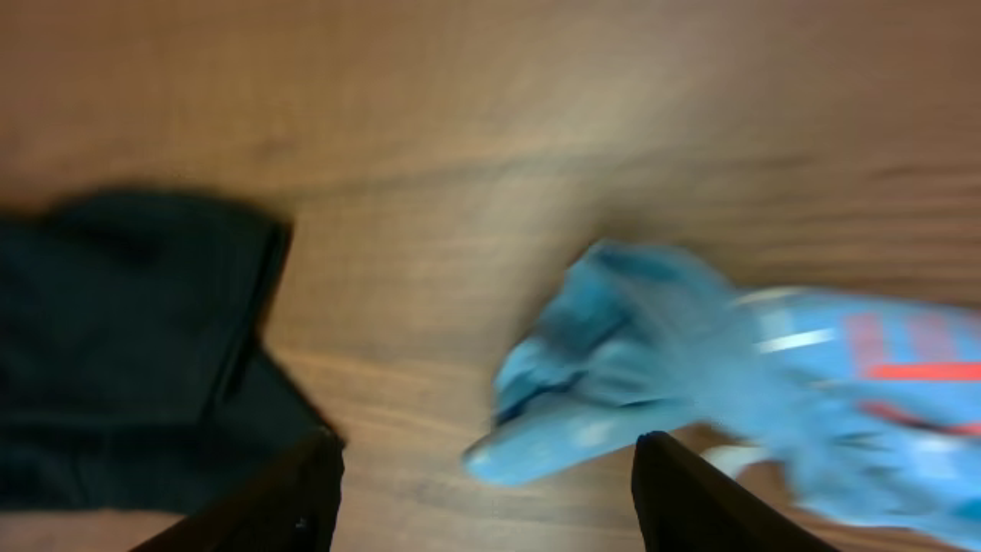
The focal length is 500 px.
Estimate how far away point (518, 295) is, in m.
0.263
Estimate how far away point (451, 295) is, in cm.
27.0
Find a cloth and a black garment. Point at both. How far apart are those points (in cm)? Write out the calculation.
Cloth: pixel (833, 376), depth ≈ 22.1 cm
Black garment: pixel (150, 405), depth ≈ 29.6 cm
Offset in the image plane ≈ 35.9 cm
Depth offset = 29.6 − 22.1 = 7.5 cm
Total distance = √(offset in the image plane² + depth offset²) = √(35.9² + 7.5²) = 36.7 cm
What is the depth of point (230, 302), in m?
0.286
